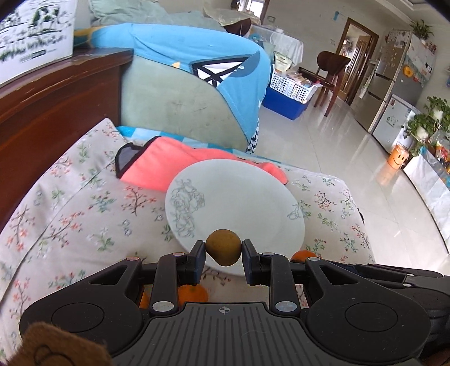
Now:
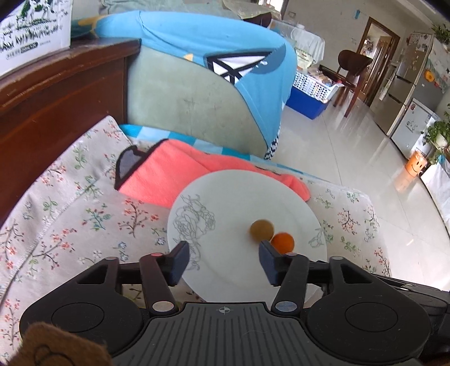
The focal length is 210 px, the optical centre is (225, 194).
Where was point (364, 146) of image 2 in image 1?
[344, 143]
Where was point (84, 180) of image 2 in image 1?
[88, 172]
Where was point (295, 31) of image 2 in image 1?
[274, 36]
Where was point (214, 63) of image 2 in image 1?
[199, 69]
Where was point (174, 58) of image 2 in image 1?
[163, 66]
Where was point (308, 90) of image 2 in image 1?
[287, 92]
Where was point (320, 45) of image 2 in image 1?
[299, 47]
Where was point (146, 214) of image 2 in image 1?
[146, 197]
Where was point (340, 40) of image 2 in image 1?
[319, 41]
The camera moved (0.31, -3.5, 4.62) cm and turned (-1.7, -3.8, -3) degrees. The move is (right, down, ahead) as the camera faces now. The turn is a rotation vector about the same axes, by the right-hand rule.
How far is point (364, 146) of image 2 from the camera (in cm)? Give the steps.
Same point in image 1: (344, 143)
Lens distortion: too large to triangulate
Depth ≈ 159.6 cm
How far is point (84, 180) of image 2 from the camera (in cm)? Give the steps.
Same point in image 1: (88, 172)
Lens distortion: too large to triangulate
Depth ≈ 25.2 cm
